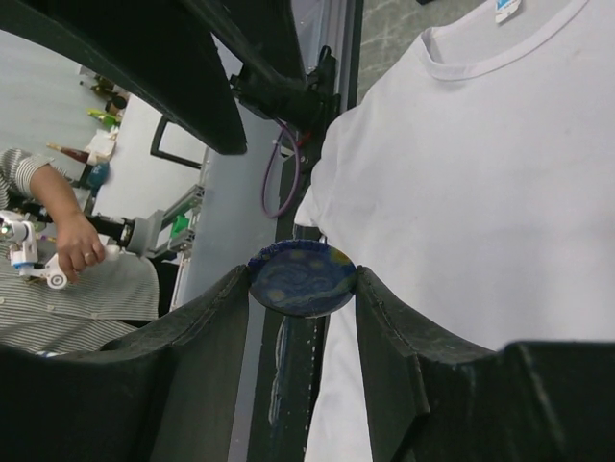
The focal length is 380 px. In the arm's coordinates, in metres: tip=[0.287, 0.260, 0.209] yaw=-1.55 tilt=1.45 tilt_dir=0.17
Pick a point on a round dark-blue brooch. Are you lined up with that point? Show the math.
Round dark-blue brooch: at (301, 279)
Spot straight below the gripper: (301, 276)
Gap right in the image ≈ 0.005 m
Gap up in the image ≈ -0.003 m
Image right, in the arm's axes = (cos(yaw), sin(yaw)) = (cos(-1.55), sin(-1.55)) = (0.021, -1.000)
Image up, in the arm's axes = (-sin(yaw), cos(yaw)) = (1.000, 0.021)
Move = gap right * image right + gap up * image up = 0.005 * (0.021, -1.000) + (-0.003) * (1.000, 0.021) = (-0.003, -0.005) m
New position = tip + move = (0.287, 0.260) + (-0.003, -0.005) = (0.284, 0.255) m
Distance to move = sqrt((-0.003)^2 + (-0.005)^2) = 0.006 m
Lined up (within 0.02 m)? 0.006 < 0.02, so yes
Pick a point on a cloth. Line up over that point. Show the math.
Cloth: at (480, 192)
Spot straight below the gripper: (301, 276)
Gap right in the image ≈ -0.005 m, after correcting for the viewing angle (in raw pixels, the point is right of the landing spot)
Gap up in the image ≈ 0.128 m
Image right, in the arm's axes = (cos(yaw), sin(yaw)) = (cos(-1.55), sin(-1.55)) = (0.021, -1.000)
Image up, in the arm's axes = (-sin(yaw), cos(yaw)) = (1.000, 0.021)
Move = gap right * image right + gap up * image up = -0.005 * (0.021, -1.000) + 0.128 * (1.000, 0.021) = (0.128, 0.008) m
New position = tip + move = (0.287, 0.260) + (0.128, 0.008) = (0.415, 0.268) m
Distance to move = sqrt(0.128^2 + 0.008^2) = 0.128 m
Already lined up (within 0.02 m)? 0.128 >= 0.02, so no
